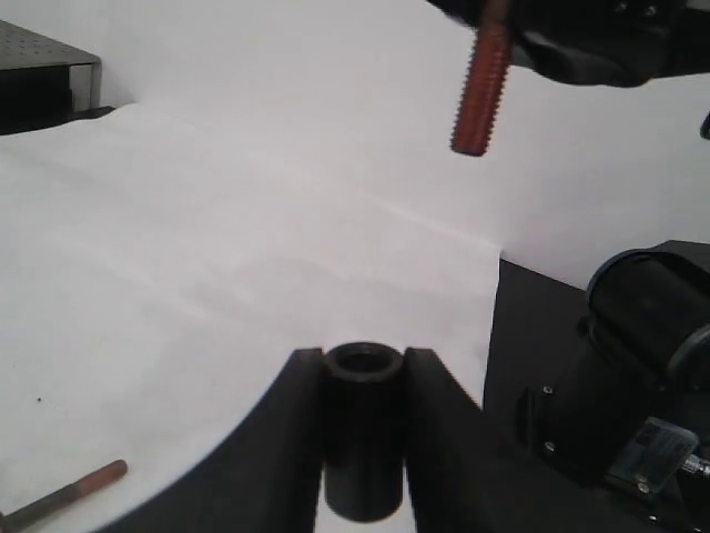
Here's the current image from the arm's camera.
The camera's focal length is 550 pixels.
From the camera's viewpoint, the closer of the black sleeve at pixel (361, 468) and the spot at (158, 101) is the black sleeve at pixel (361, 468).
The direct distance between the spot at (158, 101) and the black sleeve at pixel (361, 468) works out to 79.7cm.
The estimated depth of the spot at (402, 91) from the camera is 69.3cm.
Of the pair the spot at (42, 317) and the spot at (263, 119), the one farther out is the spot at (263, 119).
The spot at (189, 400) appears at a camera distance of 36.7cm.
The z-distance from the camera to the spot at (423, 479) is 9.3cm.
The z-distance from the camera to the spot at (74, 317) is 40.9cm.
